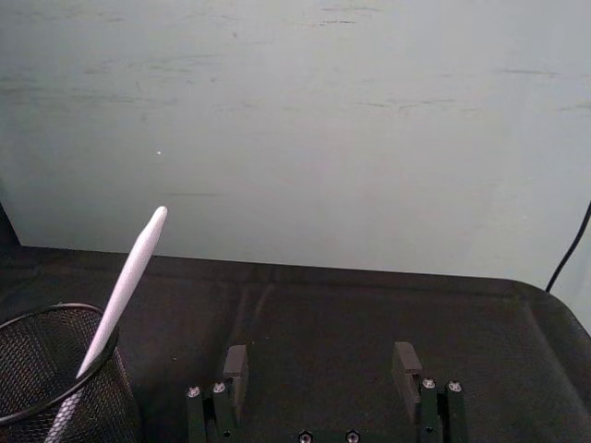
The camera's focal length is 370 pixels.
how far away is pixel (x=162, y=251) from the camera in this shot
86.1 centimetres
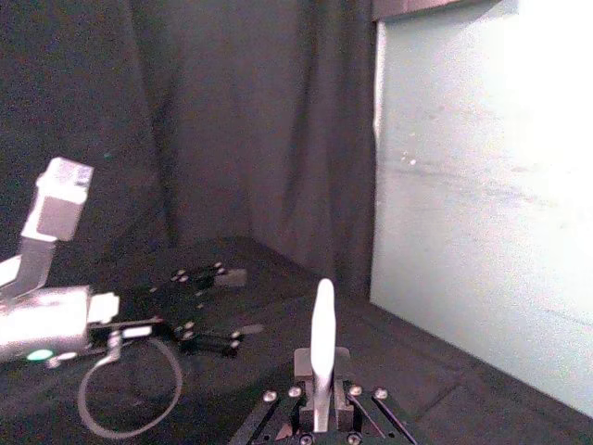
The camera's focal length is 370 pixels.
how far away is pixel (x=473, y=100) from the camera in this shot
69.0 centimetres
